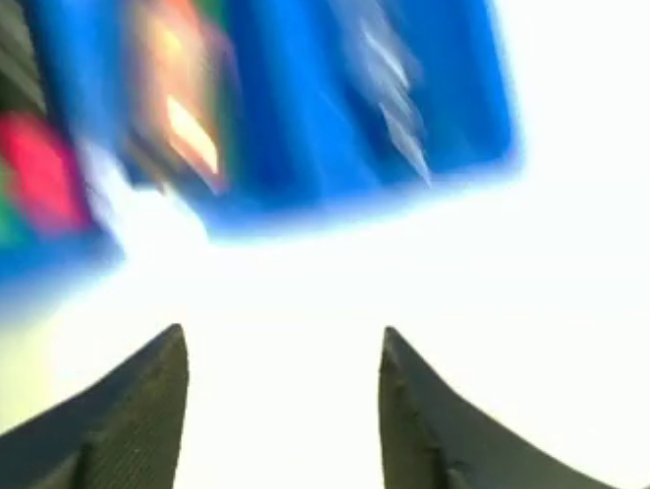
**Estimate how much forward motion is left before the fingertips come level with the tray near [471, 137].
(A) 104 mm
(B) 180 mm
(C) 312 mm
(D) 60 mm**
(B)

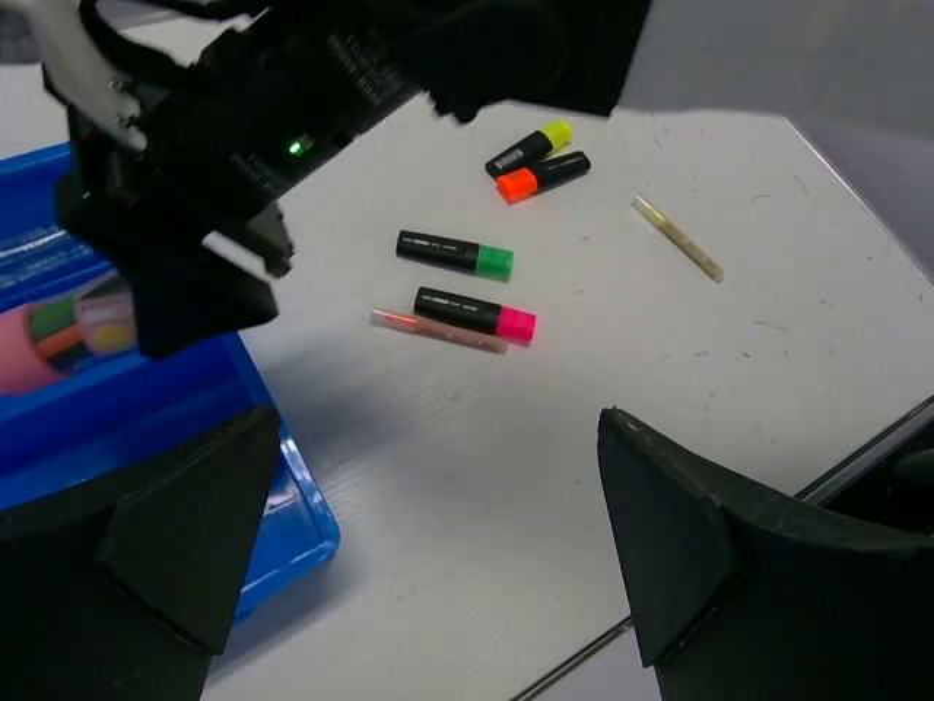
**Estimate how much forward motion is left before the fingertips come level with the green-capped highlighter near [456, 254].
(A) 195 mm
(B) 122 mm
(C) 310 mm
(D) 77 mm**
(C)

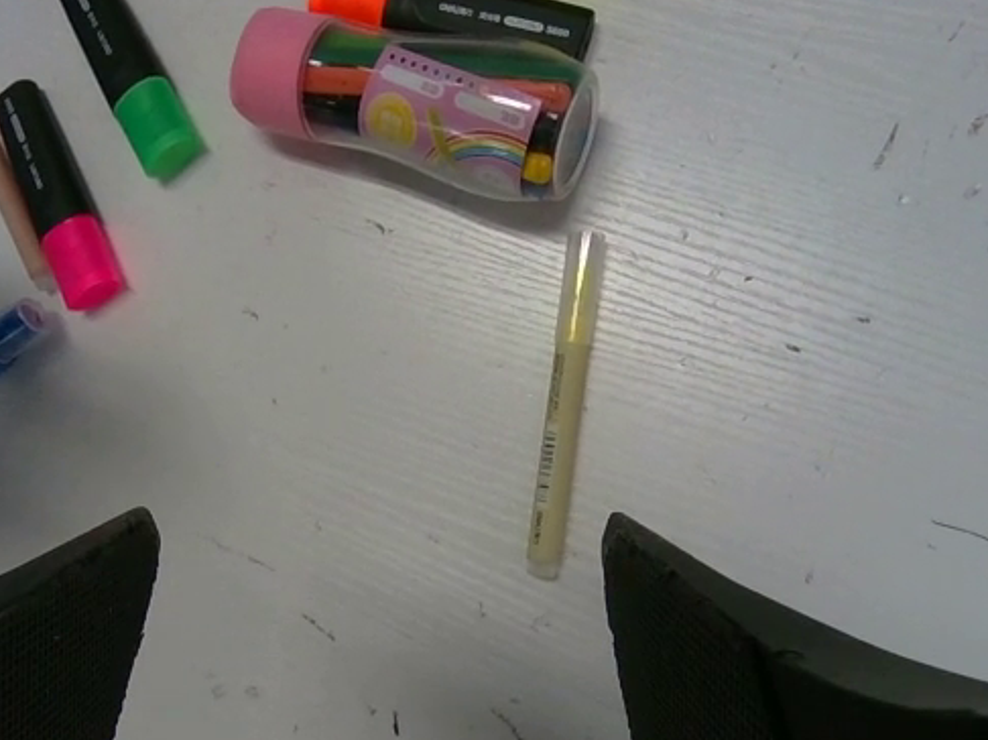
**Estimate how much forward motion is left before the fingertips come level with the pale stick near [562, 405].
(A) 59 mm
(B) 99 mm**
(B)

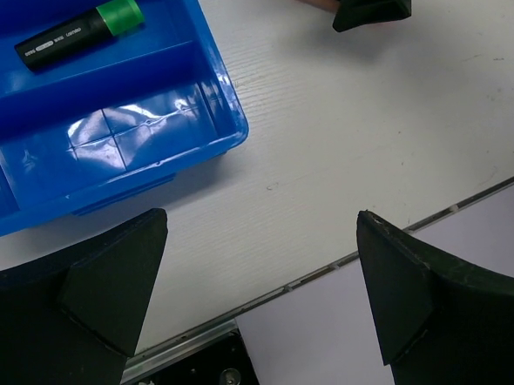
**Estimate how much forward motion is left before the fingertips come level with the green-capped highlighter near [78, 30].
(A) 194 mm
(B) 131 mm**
(A)

